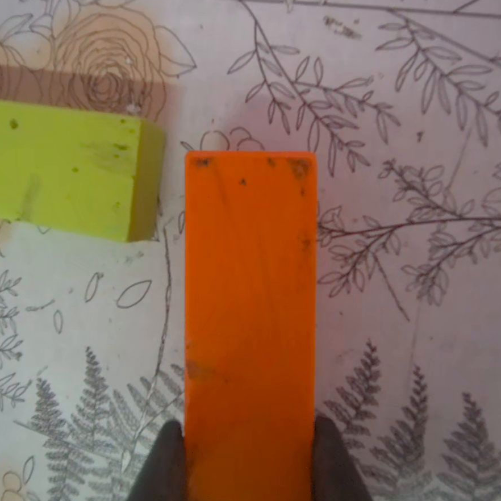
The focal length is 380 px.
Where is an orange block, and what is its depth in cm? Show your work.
Location: (250, 193)
Edge pixels: (186, 362), (314, 362)
Size in the image = 314 - 186 = 128 px
Physical size ≈ 2.7 cm
Distance from the camera = focal length × physical size / size in the image = 380 × 2.7 / 128 = 8.0 cm
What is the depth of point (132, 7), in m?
0.110
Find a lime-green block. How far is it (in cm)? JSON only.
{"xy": [57, 167], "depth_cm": 9.9}
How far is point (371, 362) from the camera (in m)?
0.100
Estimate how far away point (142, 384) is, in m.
0.113
